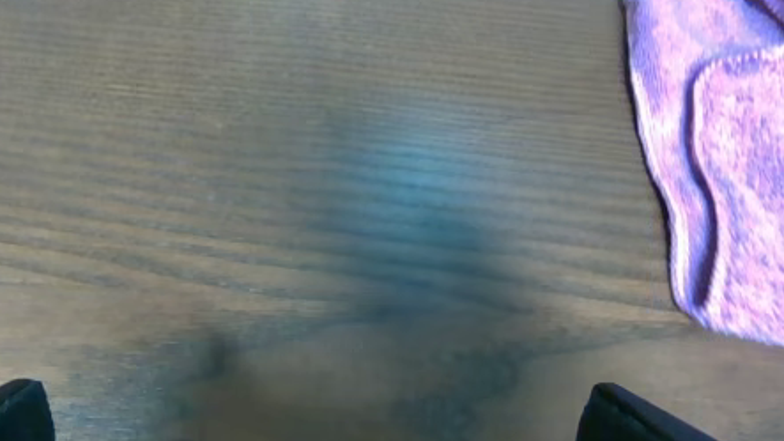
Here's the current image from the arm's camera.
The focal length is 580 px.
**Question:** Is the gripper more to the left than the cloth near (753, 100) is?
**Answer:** yes

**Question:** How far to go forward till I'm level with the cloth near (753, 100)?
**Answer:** ~0.153 m

